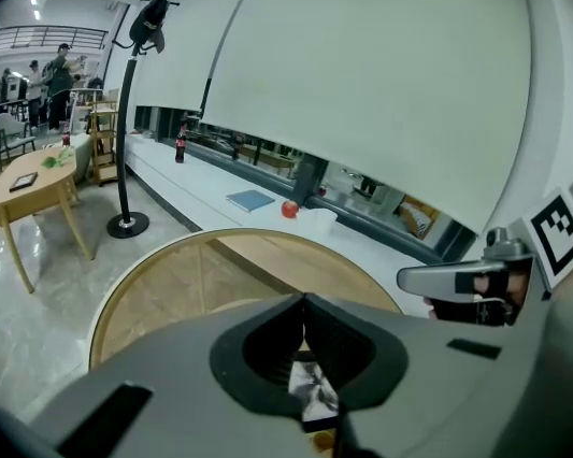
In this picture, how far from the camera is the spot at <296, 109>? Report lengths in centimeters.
Approx. 63.1 cm
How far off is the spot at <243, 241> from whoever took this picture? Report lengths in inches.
Approx. 18.5 in
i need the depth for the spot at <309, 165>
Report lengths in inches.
Approx. 29.7 in
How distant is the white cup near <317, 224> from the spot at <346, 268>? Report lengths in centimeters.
Approx. 25.0 cm
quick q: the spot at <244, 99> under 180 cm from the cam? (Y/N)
Y
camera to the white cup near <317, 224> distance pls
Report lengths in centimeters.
Approx. 66.5 cm
